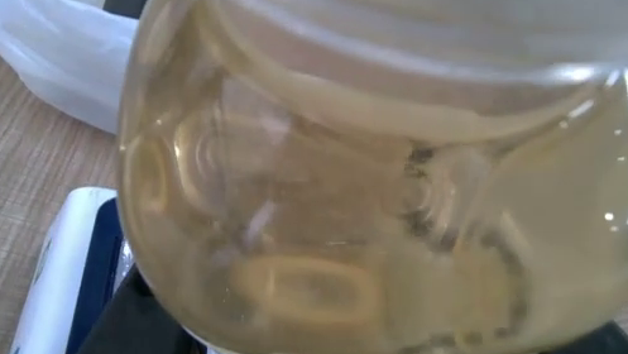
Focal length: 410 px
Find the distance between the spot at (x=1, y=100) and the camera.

22.2 centimeters.

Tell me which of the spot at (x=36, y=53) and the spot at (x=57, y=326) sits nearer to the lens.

The spot at (x=57, y=326).

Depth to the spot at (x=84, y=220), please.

16.9 centimeters.

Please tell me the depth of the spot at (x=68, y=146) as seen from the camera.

23.2 centimeters.

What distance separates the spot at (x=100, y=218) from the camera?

17.2 centimeters.

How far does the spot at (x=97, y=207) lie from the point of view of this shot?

17.1 centimeters.

